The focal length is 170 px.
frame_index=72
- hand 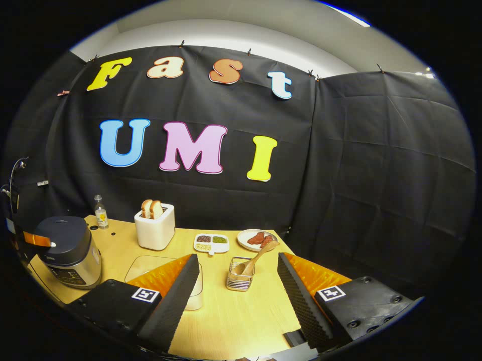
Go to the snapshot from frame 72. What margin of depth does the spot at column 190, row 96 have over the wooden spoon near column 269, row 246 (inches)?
13.1
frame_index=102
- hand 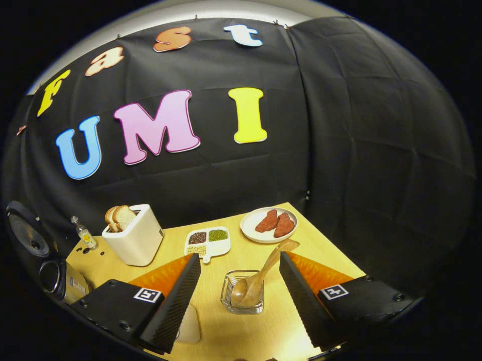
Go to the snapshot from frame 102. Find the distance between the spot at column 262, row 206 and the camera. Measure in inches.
34.6
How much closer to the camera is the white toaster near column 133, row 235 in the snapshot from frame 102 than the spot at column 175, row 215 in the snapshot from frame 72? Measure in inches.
19.6
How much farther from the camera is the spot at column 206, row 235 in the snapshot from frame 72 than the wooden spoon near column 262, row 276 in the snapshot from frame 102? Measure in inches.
19.0
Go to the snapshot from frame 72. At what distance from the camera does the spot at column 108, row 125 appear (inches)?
24.8
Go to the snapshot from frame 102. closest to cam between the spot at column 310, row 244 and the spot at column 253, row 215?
spot at column 310, row 244
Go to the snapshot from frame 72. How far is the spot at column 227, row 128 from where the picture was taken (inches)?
35.4
